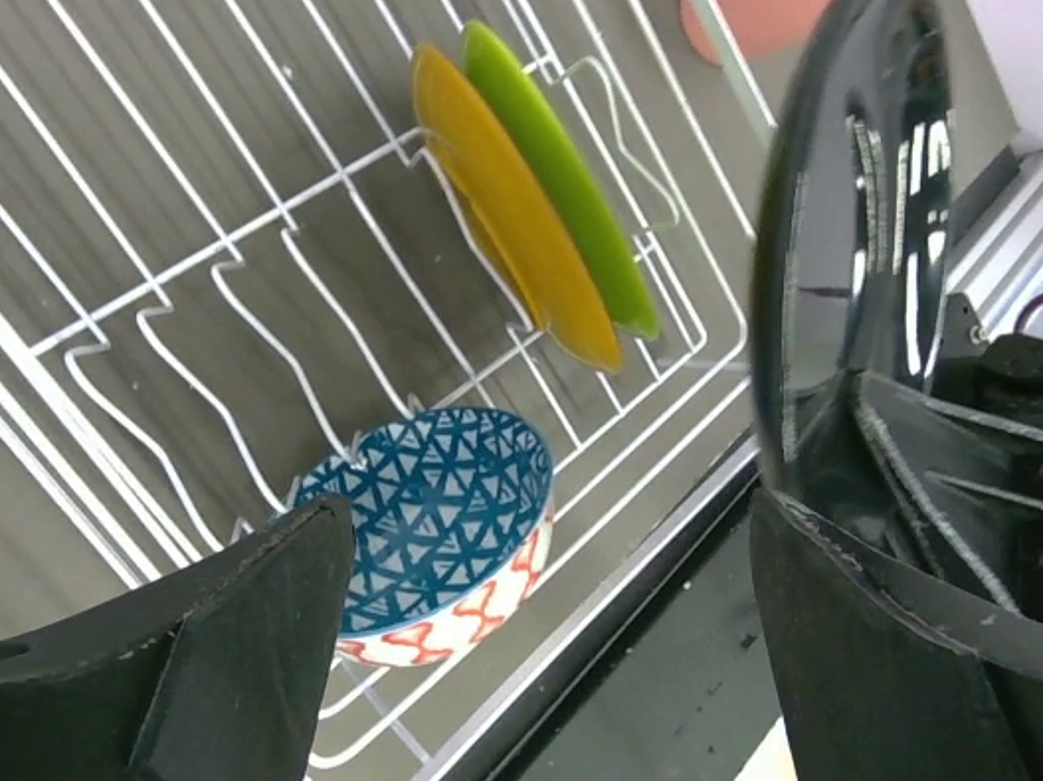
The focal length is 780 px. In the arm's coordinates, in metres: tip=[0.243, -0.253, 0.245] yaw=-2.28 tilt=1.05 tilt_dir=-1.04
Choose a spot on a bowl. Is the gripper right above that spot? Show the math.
Bowl: pixel (446, 487)
Spot straight below the gripper: (307, 492)
Offset right in the picture ≈ 0.053 m
Offset up in the picture ≈ 0.002 m
Picture right, in the arm's axes = (cos(yaw), sin(yaw)) = (cos(-2.28), sin(-2.28)) = (-0.651, -0.759)
Picture up, in the arm's axes = (-sin(yaw), cos(yaw)) = (0.759, -0.651)
Move = offset right × picture right + offset up × picture up = 0.053 × (-0.651, -0.759) + 0.002 × (0.759, -0.651) = (-0.033, -0.042) m
Target = tip + move = (0.243, -0.253) + (-0.033, -0.042) = (0.210, -0.295) m
Length of the move = √((-0.033)² + (-0.042)²) = 0.053 m
Lined up (within 0.02 m)? 0.053 ≥ 0.02, so no
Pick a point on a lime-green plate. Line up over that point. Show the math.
Lime-green plate: pixel (517, 101)
Spot straight below the gripper: (307, 492)
Offset right in the picture ≈ 0.040 m
Offset up in the picture ≈ 0.133 m
Picture right, in the arm's axes = (cos(yaw), sin(yaw)) = (cos(-2.28), sin(-2.28)) = (-0.651, -0.759)
Picture up, in the arm's axes = (-sin(yaw), cos(yaw)) = (0.759, -0.651)
Move = offset right × picture right + offset up × picture up = 0.040 × (-0.651, -0.759) + 0.133 × (0.759, -0.651) = (0.075, -0.117) m
Target = tip + move = (0.243, -0.253) + (0.075, -0.117) = (0.318, -0.370) m
Length of the move = √(0.075² + (-0.117)²) = 0.139 m
Lined up before moving (within 0.02 m)? 0.139 ≥ 0.02, so no
